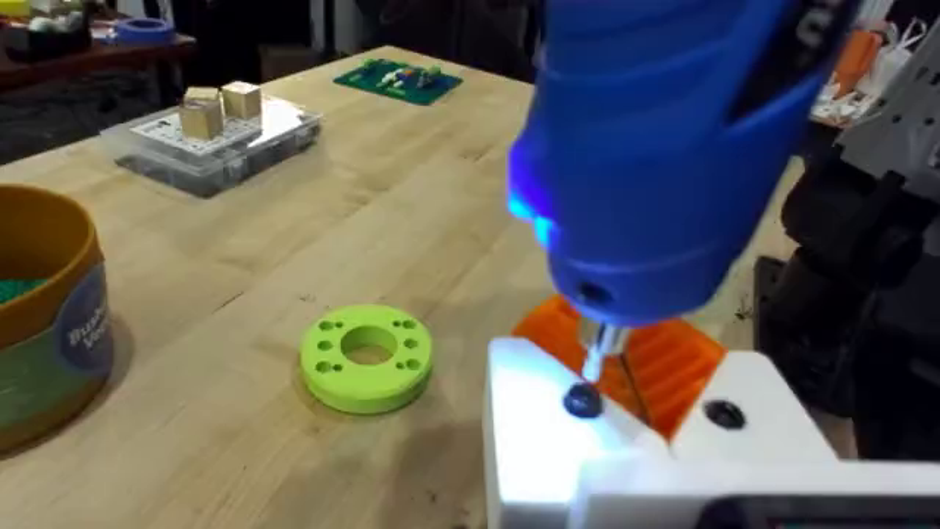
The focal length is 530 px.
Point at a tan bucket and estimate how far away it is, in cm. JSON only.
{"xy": [43, 318], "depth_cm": 25.8}
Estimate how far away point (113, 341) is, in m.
0.337
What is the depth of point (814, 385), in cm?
40.0
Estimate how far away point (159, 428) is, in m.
0.311
